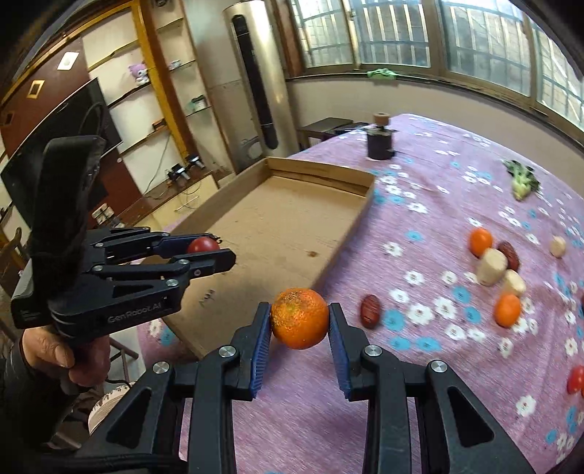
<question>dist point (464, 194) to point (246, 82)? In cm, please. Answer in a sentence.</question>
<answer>My estimate is 190.6 centimeters.</answer>
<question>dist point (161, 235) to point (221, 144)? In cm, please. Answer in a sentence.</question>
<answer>My estimate is 205.2 centimeters.</answer>
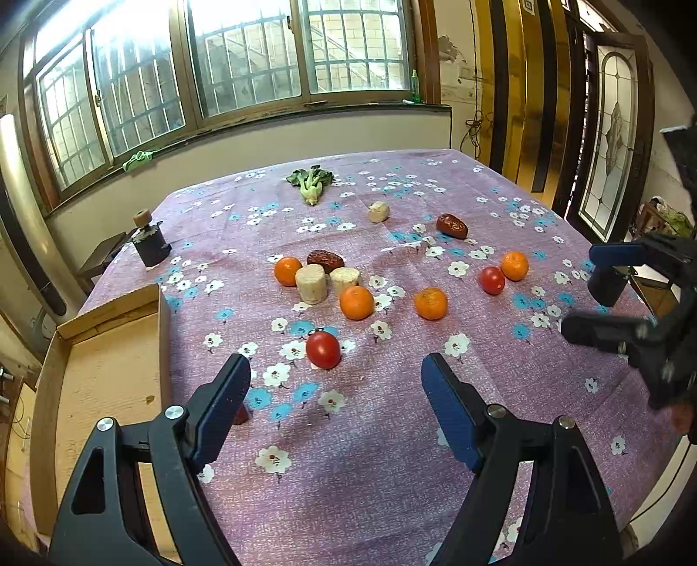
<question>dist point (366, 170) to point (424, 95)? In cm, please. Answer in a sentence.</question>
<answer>My estimate is 99.2 centimeters.</answer>
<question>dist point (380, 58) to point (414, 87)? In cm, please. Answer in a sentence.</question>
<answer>My estimate is 29.8 centimeters.</answer>
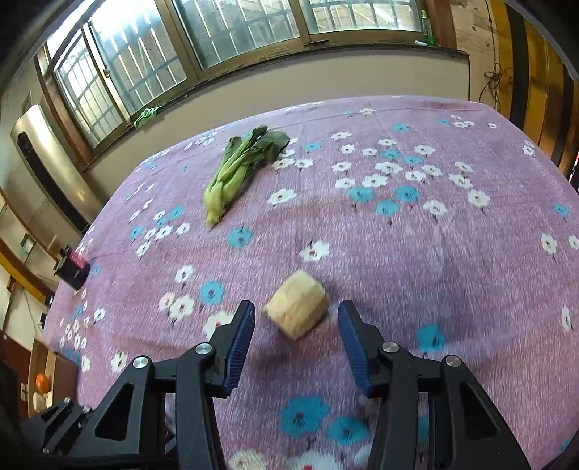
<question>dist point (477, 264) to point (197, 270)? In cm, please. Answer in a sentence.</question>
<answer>My estimate is 22.0 centimeters.</answer>
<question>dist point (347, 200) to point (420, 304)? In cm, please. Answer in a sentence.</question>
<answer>My estimate is 10.5 centimeters.</answer>
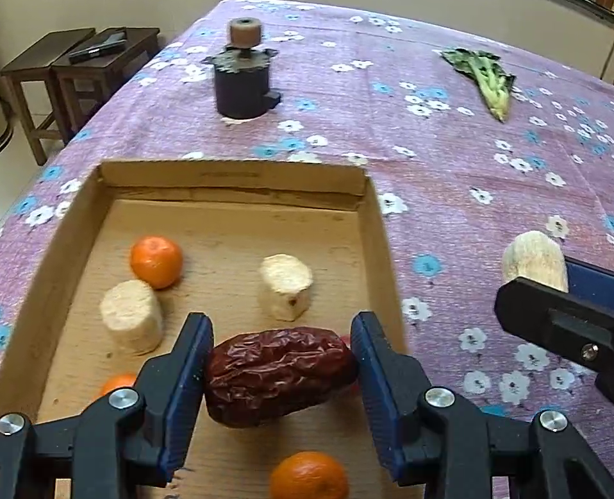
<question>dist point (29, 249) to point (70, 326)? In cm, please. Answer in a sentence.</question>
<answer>My estimate is 7.5 centimeters.</answer>
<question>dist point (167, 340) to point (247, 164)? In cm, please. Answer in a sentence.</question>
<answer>My estimate is 13.0 centimeters.</answer>
